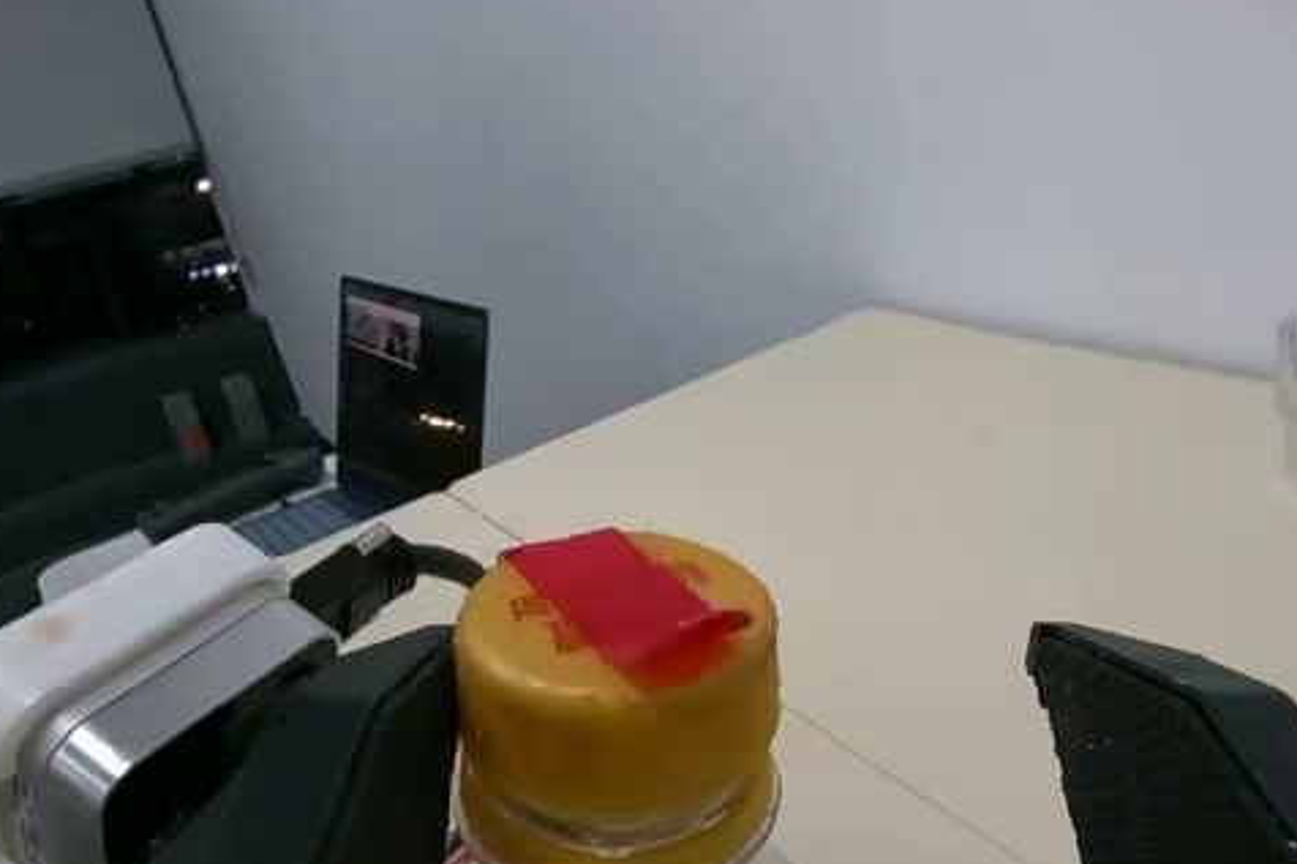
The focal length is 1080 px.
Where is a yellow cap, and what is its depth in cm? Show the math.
Location: (611, 794)
Opposite edges: (462, 723), (779, 718)
Apparent size = √((779 - 462)² + (723 - 718)²) = 317 px
Actual size ≈ 2.7 cm
Distance = focal length × actual size / apparent size = 1080 × 2.7 / 317 = 9.2 cm
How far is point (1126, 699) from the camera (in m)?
0.085
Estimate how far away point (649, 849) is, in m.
0.093
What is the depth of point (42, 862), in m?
0.128
